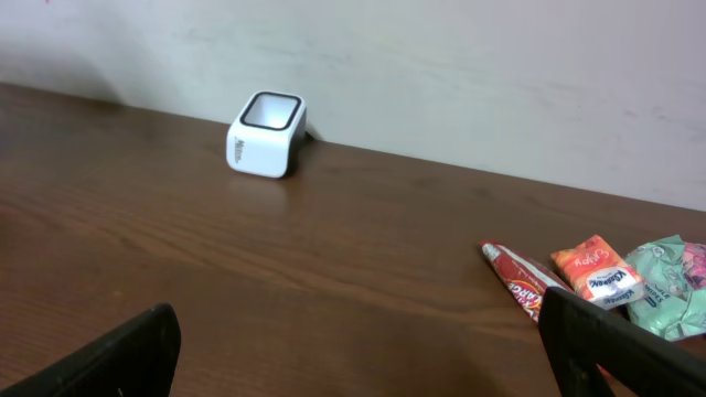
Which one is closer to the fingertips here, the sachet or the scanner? the sachet
